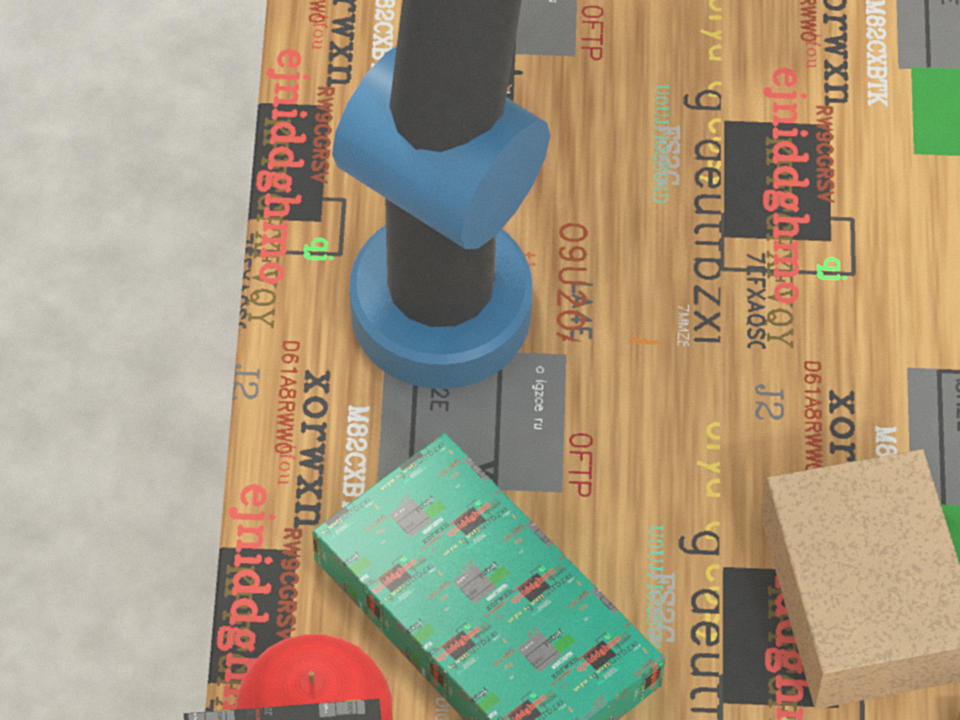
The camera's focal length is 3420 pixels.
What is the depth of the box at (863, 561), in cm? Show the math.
Real size ≈ 12.6 cm
Opposite edges: (845, 463), (889, 694)
Size in the image = sqrt((889 - 845)^2 + (694 - 463)^2) = 235 px
Depth = focal length * real size / size in the image = 3420 * 12.6 / 235 = 183.4 cm
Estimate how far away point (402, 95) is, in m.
1.732
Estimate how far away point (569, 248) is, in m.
1.959
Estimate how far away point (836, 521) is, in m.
1.820
